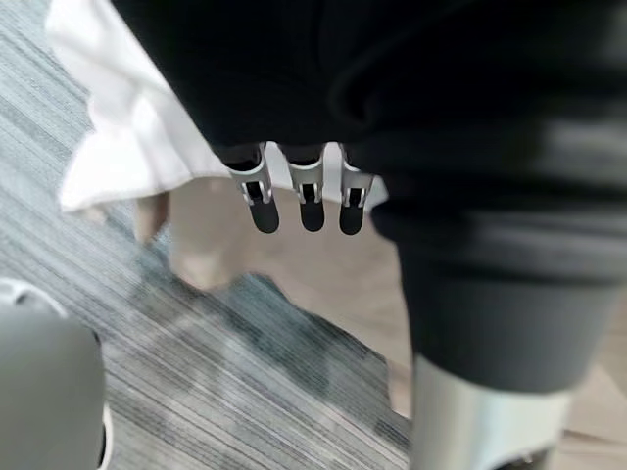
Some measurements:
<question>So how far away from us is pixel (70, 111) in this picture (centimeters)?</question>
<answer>Around 46.9 cm.</answer>
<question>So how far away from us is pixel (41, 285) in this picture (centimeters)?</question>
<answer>Around 44.0 cm.</answer>
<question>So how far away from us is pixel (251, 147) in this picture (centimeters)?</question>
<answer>Around 10.9 cm.</answer>
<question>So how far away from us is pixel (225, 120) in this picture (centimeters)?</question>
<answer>Around 8.0 cm.</answer>
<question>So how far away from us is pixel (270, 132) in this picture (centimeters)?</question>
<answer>Around 8.3 cm.</answer>
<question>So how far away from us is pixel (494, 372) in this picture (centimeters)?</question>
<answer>Around 6.4 cm.</answer>
